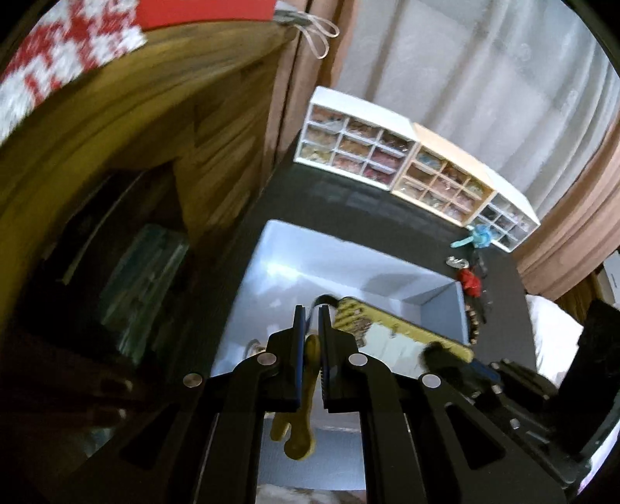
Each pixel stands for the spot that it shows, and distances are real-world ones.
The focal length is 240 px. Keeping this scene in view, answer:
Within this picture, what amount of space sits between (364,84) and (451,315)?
81.1 centimetres

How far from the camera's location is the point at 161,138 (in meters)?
0.208

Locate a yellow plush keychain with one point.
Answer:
(306, 392)

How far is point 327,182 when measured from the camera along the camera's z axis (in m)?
0.377

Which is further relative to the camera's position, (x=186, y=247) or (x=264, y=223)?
(x=186, y=247)

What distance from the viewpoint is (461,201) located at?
38.0 centimetres

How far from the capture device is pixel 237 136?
1.395 ft

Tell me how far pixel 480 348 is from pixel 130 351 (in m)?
0.539

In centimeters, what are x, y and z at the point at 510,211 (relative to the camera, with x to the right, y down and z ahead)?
(41.9, -9.2, 36.0)

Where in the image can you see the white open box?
[271,268]

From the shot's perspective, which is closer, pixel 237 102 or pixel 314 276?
pixel 314 276

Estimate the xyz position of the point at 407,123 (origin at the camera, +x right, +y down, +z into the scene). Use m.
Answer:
(0.173, -0.234, 0.350)

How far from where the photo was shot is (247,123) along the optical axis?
445 mm

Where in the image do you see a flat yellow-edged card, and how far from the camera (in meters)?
(403, 333), 0.143 meters

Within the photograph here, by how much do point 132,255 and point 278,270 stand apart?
0.230 m

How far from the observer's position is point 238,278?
0.810 feet

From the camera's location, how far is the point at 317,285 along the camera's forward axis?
26.2cm

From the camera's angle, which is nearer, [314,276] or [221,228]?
[314,276]

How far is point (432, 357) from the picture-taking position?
14.2 cm

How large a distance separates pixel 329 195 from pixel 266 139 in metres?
0.477
